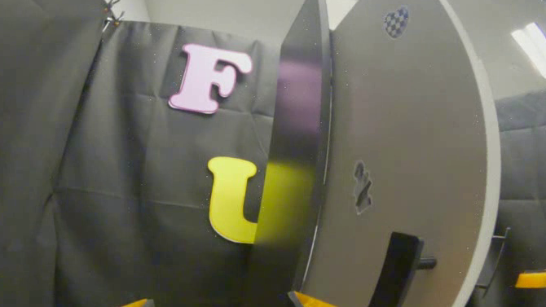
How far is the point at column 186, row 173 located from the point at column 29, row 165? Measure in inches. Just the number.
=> 22
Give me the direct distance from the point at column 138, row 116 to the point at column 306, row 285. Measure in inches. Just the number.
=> 33
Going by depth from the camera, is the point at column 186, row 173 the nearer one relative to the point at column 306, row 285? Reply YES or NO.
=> NO.
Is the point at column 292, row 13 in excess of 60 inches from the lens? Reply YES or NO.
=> YES.
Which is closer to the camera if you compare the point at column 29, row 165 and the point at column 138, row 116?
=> point at column 29, row 165
